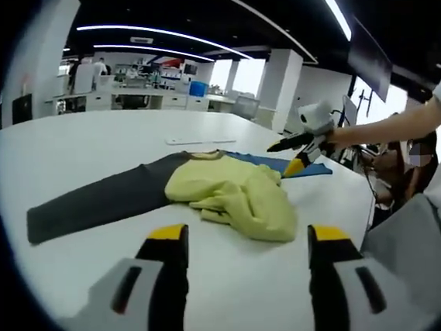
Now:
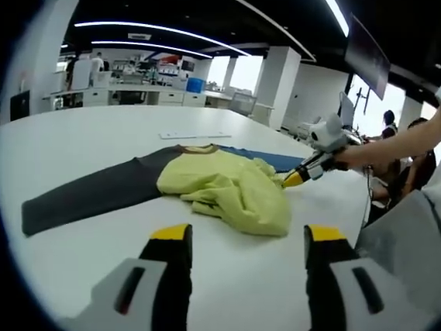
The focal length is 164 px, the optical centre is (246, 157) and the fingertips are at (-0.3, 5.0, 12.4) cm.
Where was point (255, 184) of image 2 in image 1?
[262, 191]
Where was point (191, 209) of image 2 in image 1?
[200, 216]
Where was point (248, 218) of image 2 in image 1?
[256, 225]
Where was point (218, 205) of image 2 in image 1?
[226, 212]
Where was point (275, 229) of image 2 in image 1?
[282, 234]
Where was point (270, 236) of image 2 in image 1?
[278, 242]
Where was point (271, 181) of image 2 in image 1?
[277, 187]
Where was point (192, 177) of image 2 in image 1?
[200, 184]
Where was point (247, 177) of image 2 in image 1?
[254, 184]
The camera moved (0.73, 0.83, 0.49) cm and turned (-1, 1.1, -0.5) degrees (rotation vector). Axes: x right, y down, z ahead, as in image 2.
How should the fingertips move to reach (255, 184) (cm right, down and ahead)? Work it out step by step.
Match in image 1: (262, 191)
Lens distortion: small
With the camera's turn undone = (262, 191) rotated by (1, -1.1, 0.5) degrees = (258, 188)
Parallax in y = 188 - 184 = 4 px, too small to triangulate
Depth by eye ≈ 31.9 cm
Right of the camera ≈ 1.8 cm
Down from the camera ≈ 5.4 cm
From the fingertips = (right, down, depth) - fingertips = (1.8, 5.4, 31.9) - (-0.3, 5.0, 12.4) = (2.1, 0.4, 19.5) cm
Would the fingertips close on that exact spot? no
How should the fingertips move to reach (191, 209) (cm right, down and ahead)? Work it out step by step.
Match in image 1: (200, 216)
Lens distortion: small
With the camera's turn undone = (200, 216) rotated by (1, -1.1, 0.5) degrees = (196, 213)
Parallax in x = 196 - 191 = 5 px, too small to triangulate
Depth by eye ≈ 25.4 cm
Right of the camera ≈ -9.2 cm
Down from the camera ≈ 8.7 cm
From the fingertips = (right, down, depth) - fingertips = (-9.2, 8.7, 25.4) - (-0.3, 5.0, 12.4) = (-8.9, 3.7, 13.0) cm
Would the fingertips close on that exact spot? no
